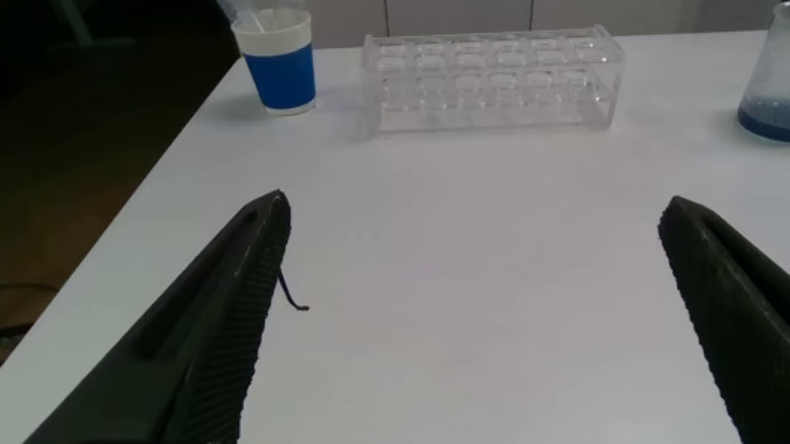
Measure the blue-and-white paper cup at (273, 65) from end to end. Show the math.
Actual span ≈ 10.6 cm
Endpoints: (270, 9), (277, 113)
Apparent span = √((277 - 270)² + (113 - 9)²) = 104 px
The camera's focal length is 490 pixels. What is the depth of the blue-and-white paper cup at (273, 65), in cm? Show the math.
Depth = focal length · actual span / apparent span = 490 · 10.6 / 104 = 49.9 cm
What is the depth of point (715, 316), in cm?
9.2
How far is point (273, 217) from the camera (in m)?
0.105
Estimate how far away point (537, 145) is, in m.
0.455
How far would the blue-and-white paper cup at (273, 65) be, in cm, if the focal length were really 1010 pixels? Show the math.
Depth = focal length · actual span / apparent span = 1010 · 10.6 / 104 = 102.9 cm
